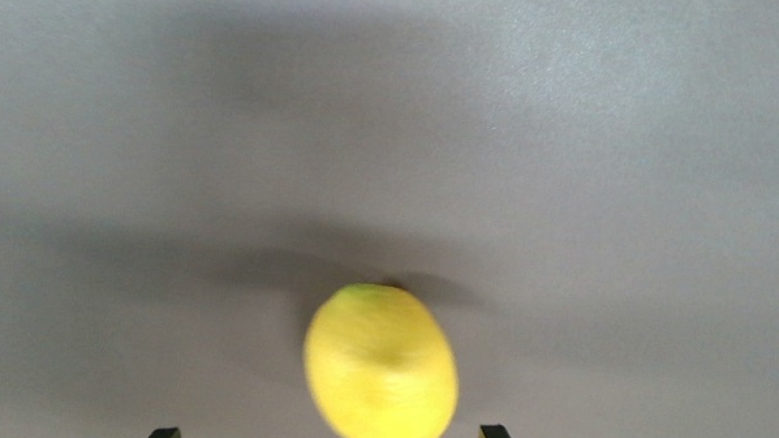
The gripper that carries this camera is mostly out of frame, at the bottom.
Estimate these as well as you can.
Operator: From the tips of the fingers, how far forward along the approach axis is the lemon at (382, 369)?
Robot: 2.6 centimetres
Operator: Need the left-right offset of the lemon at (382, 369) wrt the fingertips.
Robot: 1.7 centimetres to the right
